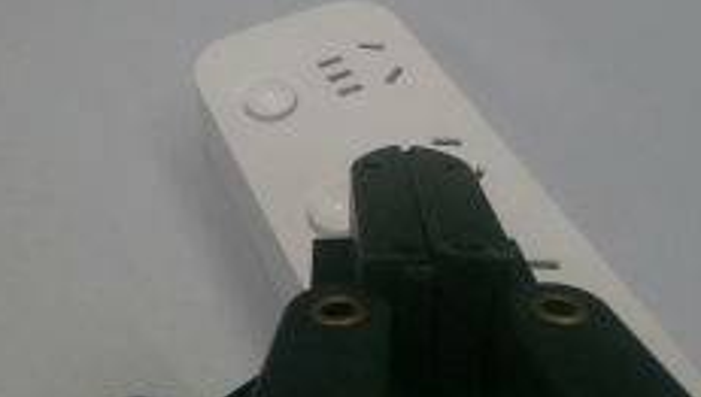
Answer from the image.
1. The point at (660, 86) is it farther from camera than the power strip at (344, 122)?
yes
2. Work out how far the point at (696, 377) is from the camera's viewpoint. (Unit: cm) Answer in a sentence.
The estimated depth of the point at (696, 377) from the camera is 12.9 centimetres.
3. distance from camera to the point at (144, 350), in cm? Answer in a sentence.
The point at (144, 350) sits 17.5 centimetres from the camera.
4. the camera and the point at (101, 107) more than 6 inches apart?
yes
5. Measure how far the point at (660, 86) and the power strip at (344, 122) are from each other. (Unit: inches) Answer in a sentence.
The vector from the point at (660, 86) to the power strip at (344, 122) has a length of 5.0 inches.
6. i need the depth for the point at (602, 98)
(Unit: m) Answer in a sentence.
The distance between the lens and the point at (602, 98) is 0.231 metres.
